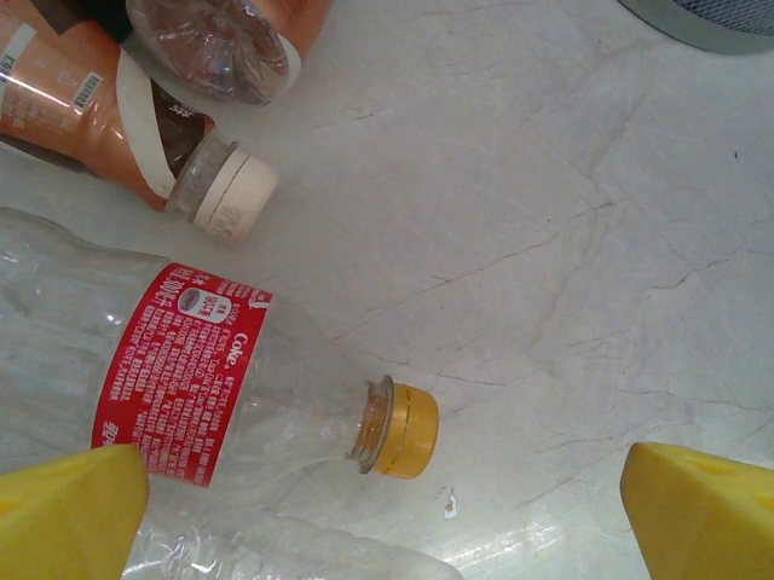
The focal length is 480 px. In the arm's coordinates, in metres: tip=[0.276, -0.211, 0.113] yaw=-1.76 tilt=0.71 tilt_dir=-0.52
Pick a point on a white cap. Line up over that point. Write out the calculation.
White cap: pixel (243, 186)
Spot straight below the gripper: (334, 442)
Gap right in the picture ≈ -0.030 m
Gap up in the picture ≈ 0.082 m
Picture right, in the arm's axes = (cos(yaw), sin(yaw)) = (cos(-1.76), sin(-1.76)) = (-0.188, -0.982)
Picture up, in the arm's axes = (-sin(yaw), cos(yaw)) = (0.982, -0.188)
Move = gap right × picture right + gap up × picture up = -0.030 × (-0.188, -0.982) + 0.082 × (0.982, -0.188) = (0.086, 0.014) m
Target = tip + move = (0.276, -0.211) + (0.086, 0.014) = (0.362, -0.197) m
Distance to move = √(0.086² + 0.014²) = 0.087 m
Lined up before the move (within 0.02 m)? 0.087 ≥ 0.02, so no
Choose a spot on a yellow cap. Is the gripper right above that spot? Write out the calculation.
Yellow cap: pixel (409, 441)
Spot straight below the gripper: (334, 442)
Gap right in the picture ≈ 0.022 m
Gap up in the picture ≈ 0.000 m
Picture right, in the arm's axes = (cos(yaw), sin(yaw)) = (cos(-1.76), sin(-1.76)) = (-0.188, -0.982)
Picture up, in the arm's axes = (-sin(yaw), cos(yaw)) = (0.982, -0.188)
Move = gap right × picture right + gap up × picture up = 0.022 × (-0.188, -0.982) + 0.000 × (0.982, -0.188) = (-0.004, -0.022) m
Target = tip + move = (0.276, -0.211) + (-0.004, -0.022) = (0.272, -0.233) m
Distance to move = √((-0.004)² + (-0.022)²) = 0.022 m
Lined up (within 0.02 m)? 0.022 ≥ 0.02, so no
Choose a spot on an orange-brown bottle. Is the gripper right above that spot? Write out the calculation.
Orange-brown bottle: pixel (232, 48)
Spot straight below the gripper: (334, 442)
Gap right in the picture ≈ -0.037 m
Gap up in the picture ≈ 0.129 m
Picture right, in the arm's axes = (cos(yaw), sin(yaw)) = (cos(-1.76), sin(-1.76)) = (-0.188, -0.982)
Picture up, in the arm's axes = (-sin(yaw), cos(yaw)) = (0.982, -0.188)
Move = gap right × picture right + gap up × picture up = -0.037 × (-0.188, -0.982) + 0.129 × (0.982, -0.188) = (0.134, 0.012) m
Target = tip + move = (0.276, -0.211) + (0.134, 0.012) = (0.410, -0.199) m
Distance to move = √(0.134² + 0.012²) = 0.135 m
Lined up (within 0.02 m)? 0.135 ≥ 0.02, so no
